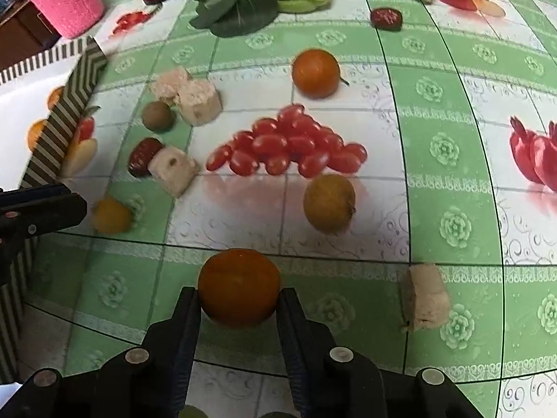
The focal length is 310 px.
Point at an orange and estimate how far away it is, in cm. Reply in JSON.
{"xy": [237, 282], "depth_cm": 10.8}
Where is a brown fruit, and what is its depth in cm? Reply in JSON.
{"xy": [328, 204], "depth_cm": 13.8}
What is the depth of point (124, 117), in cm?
23.5
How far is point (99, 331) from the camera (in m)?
0.17
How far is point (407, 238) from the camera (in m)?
0.14
